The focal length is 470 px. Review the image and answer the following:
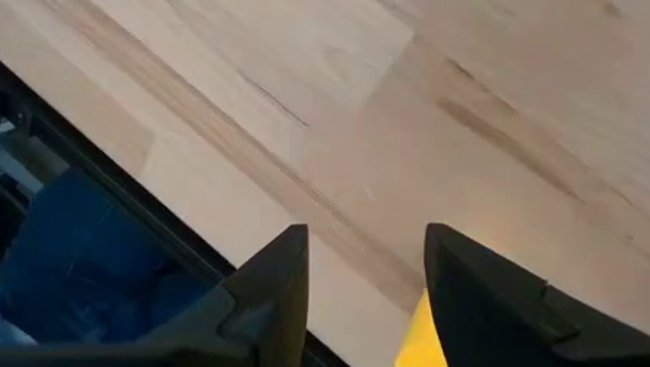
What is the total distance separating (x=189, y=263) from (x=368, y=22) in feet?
0.660

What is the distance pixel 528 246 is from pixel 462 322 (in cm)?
12.6

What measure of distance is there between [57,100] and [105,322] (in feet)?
1.568

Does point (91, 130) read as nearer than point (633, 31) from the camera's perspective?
No

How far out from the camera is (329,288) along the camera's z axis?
0.274 metres

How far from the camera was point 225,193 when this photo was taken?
27.5 centimetres

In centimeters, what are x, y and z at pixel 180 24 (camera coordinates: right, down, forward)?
(-7.1, -7.8, 23.1)

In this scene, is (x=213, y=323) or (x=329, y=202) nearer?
(x=213, y=323)

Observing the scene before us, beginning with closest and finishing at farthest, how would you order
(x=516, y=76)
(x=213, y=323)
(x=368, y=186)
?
(x=213, y=323) < (x=516, y=76) < (x=368, y=186)

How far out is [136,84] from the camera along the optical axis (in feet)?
0.867

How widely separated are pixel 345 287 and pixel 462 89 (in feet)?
0.433

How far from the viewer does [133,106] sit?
0.897ft

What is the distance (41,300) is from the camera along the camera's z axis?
66.9 centimetres

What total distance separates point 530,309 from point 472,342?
0.90 inches

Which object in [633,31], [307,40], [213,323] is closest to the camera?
[213,323]

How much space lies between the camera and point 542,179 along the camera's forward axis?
7.39 inches

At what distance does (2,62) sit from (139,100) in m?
0.118

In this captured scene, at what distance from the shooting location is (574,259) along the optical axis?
197 mm

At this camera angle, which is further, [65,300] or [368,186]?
[65,300]

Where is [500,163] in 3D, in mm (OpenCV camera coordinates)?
(71, -8, 192)

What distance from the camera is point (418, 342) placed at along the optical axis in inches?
6.86

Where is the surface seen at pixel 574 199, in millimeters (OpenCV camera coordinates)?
(98, 6, 186)

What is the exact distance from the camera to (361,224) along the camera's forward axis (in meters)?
0.241
